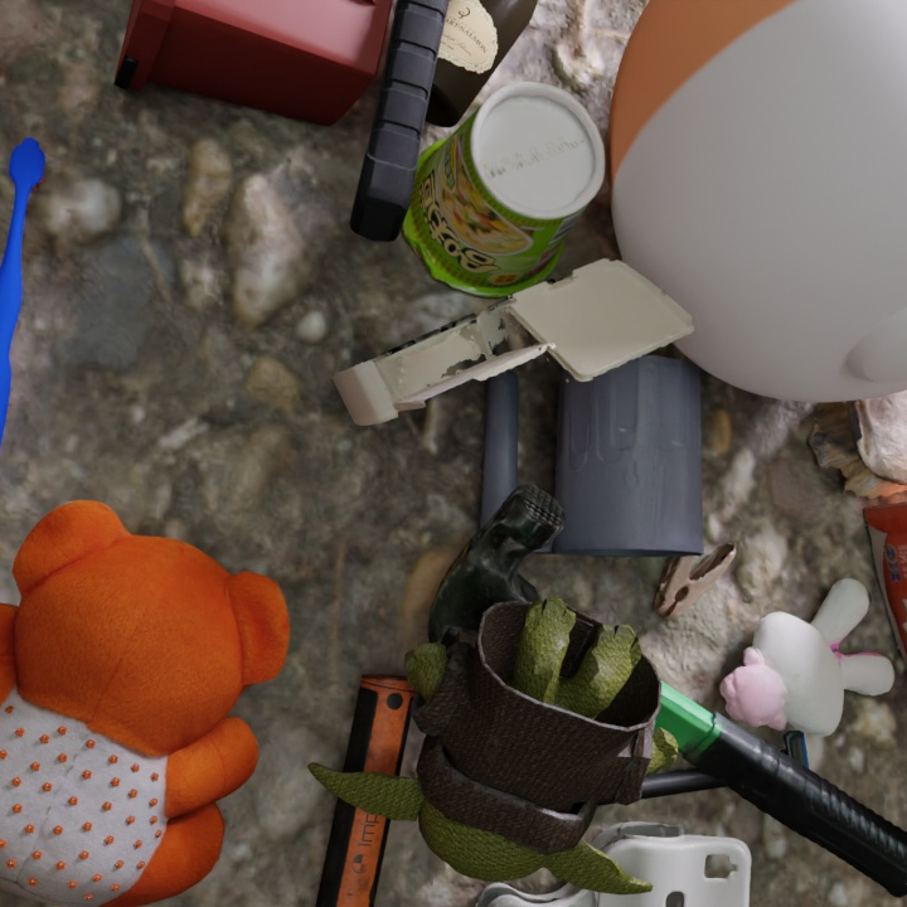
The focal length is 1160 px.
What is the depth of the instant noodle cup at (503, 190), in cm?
61.5
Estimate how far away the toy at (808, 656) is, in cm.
68.4
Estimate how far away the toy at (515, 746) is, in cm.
55.7
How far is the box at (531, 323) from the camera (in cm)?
56.6
